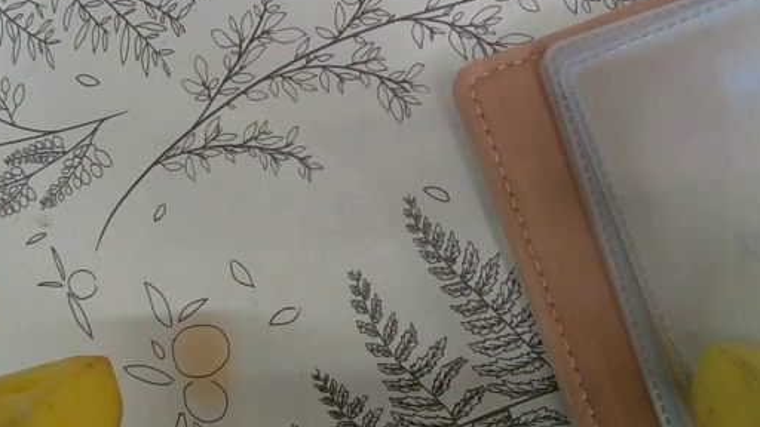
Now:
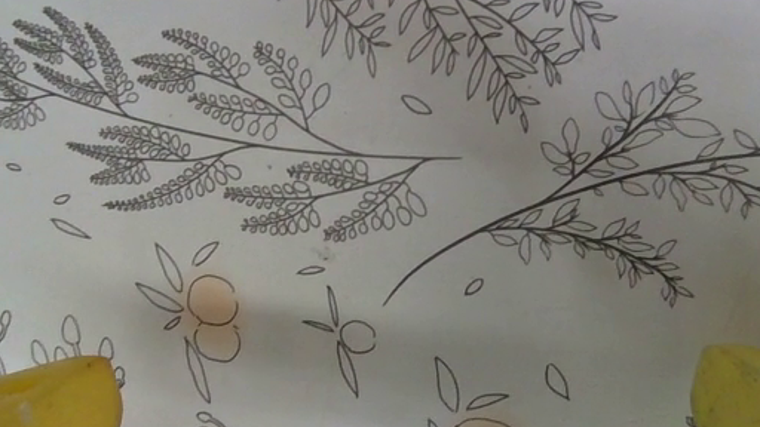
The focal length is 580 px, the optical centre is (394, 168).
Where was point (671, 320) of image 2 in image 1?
[313, 193]
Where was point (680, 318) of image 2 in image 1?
[319, 188]
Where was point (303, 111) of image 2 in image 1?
[8, 111]
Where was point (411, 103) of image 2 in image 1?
[84, 79]
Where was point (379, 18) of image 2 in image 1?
[48, 23]
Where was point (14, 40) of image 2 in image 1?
out of view
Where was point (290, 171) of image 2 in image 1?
[6, 161]
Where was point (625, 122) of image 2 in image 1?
[237, 46]
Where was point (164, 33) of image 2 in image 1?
out of view
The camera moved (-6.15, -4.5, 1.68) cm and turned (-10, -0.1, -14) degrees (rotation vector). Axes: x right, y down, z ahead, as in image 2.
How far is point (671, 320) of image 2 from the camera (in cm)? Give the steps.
Match in image 1: (313, 193)
Lens distortion: small
Corrected for the turn = (313, 193) rotated by (10, 0.1, 14) degrees = (322, 72)
Shift in x = 322 - 671 = -349 px
Pixels from centre = 322 - 394 = -72 px
Depth = (focal length * move right - pixels from centre * move ahead) / shift = (580 * (-6.15) - (-72) * 1.68) / (-349) = (-3567 - (-120.96)) / (-349) = -3446.04 / (-349) = 9.9 cm
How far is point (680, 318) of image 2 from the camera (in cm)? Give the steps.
Match in image 1: (319, 188)
Lens distortion: small
Corrected for the turn = (319, 188) rotated by (10, 0.1, 14) degrees = (329, 68)
Shift in x = 329 - 680 = -351 px
Pixels from centre = 329 - 394 = -65 px
Depth = (focal length * move right - pixels from centre * move ahead) / shift = (580 * (-6.15) - (-65) * 1.68) / (-351) = (-3567 - (-109.2)) / (-351) = -3457.8 / (-351) = 9.9 cm
